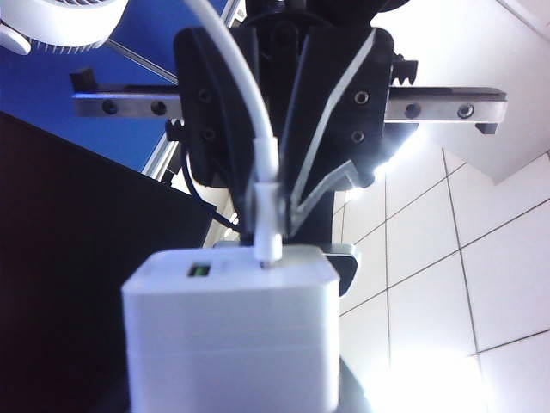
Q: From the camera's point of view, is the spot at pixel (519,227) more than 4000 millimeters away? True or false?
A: False.
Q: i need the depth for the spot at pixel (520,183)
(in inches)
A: 92.6 inches.
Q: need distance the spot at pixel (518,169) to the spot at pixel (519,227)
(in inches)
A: 19.2 inches.
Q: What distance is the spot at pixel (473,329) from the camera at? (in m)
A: 2.110 meters.
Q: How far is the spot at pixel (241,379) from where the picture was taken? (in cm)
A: 7.7 centimeters.
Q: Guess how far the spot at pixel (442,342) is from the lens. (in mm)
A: 2219 millimeters.
